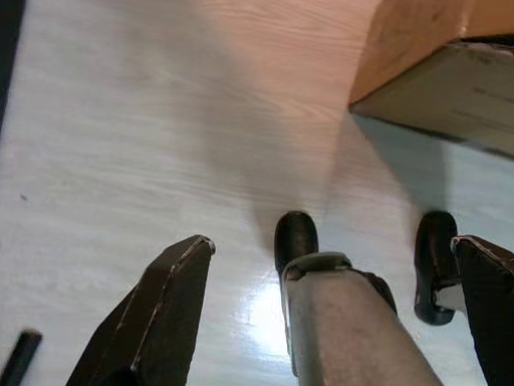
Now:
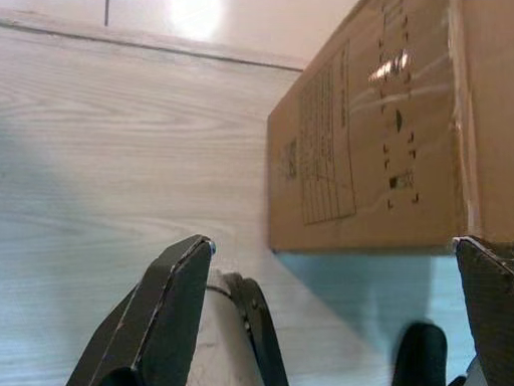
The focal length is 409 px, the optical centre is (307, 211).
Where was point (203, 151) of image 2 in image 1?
[333, 55]
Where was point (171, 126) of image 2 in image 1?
[313, 32]
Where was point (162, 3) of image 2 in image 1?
out of view
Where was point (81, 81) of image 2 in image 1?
out of view
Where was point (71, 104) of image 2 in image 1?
[248, 6]
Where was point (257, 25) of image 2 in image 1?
out of view
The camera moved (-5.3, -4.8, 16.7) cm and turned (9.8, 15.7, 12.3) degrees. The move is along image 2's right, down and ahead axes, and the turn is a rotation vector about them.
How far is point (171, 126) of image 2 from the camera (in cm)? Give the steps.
In image 1: (313, 32)
Lens distortion: small
Corrected for the turn = (313, 32) rotated by (-9.8, -15.7, -12.3) degrees = (171, 119)
Parallax in y = 119 − 126 = -7 px, too small to triangulate
Depth ≈ 49.2 cm
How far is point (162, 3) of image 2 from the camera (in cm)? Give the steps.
In image 1: out of view, so can't triangulate
Depth ≈ 51.0 cm
